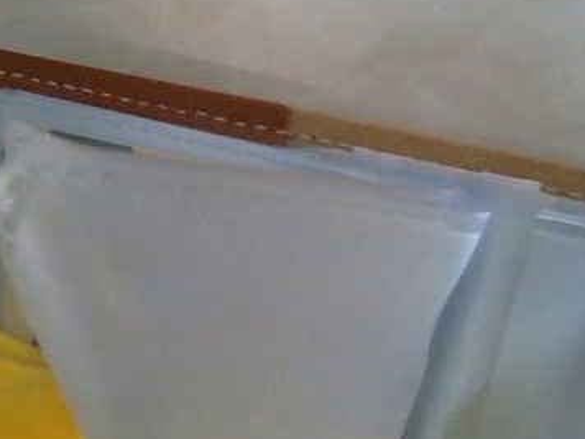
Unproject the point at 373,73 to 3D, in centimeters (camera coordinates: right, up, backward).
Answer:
(1.1, 2.0, -9.1)

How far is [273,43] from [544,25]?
0.120 feet

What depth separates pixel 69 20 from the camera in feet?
0.340

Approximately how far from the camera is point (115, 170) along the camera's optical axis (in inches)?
3.55

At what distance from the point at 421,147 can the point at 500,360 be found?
0.099ft

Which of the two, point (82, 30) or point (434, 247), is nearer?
point (434, 247)

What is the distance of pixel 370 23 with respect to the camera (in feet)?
0.298

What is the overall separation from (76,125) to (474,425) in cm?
7.0

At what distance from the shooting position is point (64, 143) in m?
0.093

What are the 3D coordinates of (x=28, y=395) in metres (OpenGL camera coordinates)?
(-0.033, -0.022, -0.079)

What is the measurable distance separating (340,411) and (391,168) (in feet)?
0.109

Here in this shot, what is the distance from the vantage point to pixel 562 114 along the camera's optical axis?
0.279 feet

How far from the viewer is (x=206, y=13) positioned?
3.83 inches

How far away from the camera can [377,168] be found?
3.53 inches

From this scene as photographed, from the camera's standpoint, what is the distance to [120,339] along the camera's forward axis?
3.53 inches

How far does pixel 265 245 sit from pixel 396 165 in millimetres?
21

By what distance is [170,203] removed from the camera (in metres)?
0.090

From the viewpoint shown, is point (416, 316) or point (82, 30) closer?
point (416, 316)

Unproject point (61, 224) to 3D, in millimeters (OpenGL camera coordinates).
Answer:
(-33, -1, -92)
